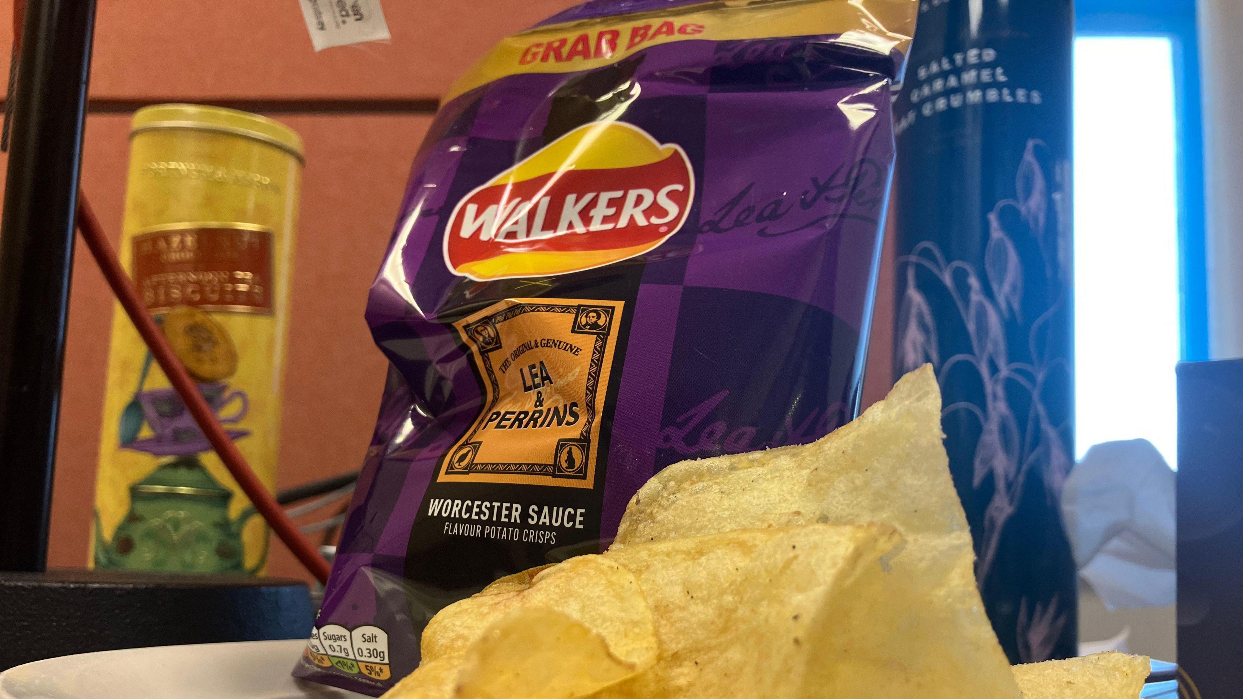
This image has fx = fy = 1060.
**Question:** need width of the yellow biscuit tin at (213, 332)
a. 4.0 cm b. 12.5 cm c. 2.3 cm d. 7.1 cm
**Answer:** d. 7.1 cm

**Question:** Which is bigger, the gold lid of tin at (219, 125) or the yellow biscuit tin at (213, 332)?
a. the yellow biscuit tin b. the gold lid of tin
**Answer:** a. the yellow biscuit tin

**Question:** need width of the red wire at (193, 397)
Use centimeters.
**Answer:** 0.6 cm

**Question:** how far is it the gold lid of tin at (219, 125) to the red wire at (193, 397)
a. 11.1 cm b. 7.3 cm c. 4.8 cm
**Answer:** a. 11.1 cm

